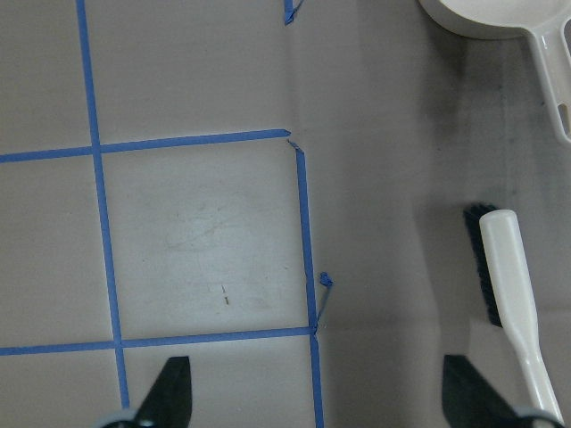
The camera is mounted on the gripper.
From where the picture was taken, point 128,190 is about fifty centimetres away.
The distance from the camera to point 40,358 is fifty-two centimetres.
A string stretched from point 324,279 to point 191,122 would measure twenty-five centimetres.
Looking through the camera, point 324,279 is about fifty centimetres away.
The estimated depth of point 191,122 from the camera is forty-nine centimetres.
